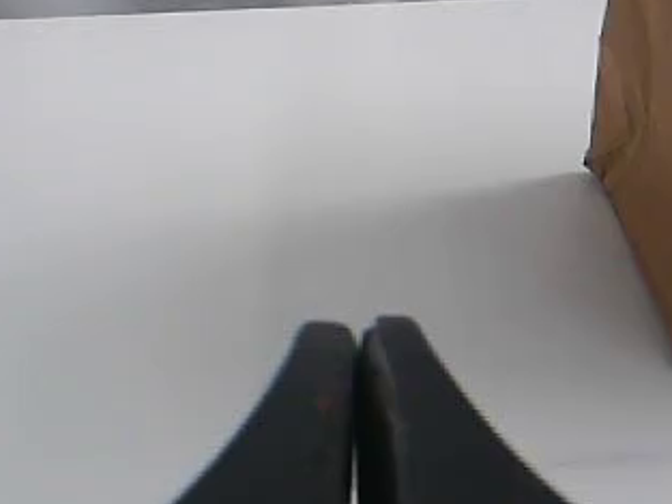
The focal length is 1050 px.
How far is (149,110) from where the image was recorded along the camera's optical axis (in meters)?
0.543

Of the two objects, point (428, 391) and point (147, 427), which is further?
point (147, 427)

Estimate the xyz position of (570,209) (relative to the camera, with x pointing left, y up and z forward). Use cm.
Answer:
(-10.3, 1.9, 46.3)

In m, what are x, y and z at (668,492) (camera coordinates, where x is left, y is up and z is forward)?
(-0.104, -0.075, 0.340)

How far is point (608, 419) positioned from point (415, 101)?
8.98 inches

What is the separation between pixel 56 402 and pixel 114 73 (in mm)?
245

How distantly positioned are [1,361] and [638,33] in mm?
270

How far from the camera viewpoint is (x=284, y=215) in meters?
0.468

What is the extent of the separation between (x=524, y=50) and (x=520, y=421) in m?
0.279

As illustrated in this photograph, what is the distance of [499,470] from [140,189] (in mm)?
417

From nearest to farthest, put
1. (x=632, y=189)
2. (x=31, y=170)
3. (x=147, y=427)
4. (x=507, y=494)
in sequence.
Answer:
(x=507, y=494)
(x=147, y=427)
(x=632, y=189)
(x=31, y=170)

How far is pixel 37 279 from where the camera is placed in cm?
43.9

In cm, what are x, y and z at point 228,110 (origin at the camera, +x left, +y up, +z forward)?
(5.5, 7.3, 54.1)

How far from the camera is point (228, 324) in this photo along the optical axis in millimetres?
412

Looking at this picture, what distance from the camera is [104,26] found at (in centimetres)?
62.3

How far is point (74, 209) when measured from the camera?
478mm

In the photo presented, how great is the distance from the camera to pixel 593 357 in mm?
390

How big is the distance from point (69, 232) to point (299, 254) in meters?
0.103

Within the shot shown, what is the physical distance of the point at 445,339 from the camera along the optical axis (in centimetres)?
39.7

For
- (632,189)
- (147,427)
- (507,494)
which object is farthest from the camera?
(632,189)

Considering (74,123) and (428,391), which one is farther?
(74,123)

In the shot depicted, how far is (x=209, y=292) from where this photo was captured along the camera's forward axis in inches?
16.82

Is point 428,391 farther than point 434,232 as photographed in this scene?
No
